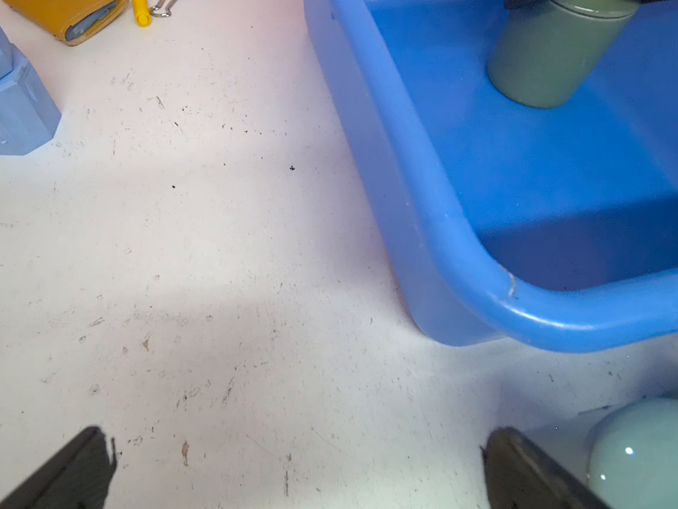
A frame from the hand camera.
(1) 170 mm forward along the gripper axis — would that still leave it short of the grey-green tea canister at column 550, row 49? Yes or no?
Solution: Yes.
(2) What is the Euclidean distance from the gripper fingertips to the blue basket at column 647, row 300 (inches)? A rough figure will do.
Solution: 5
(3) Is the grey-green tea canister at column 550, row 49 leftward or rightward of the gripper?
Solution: right
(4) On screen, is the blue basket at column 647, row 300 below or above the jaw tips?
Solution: Above.
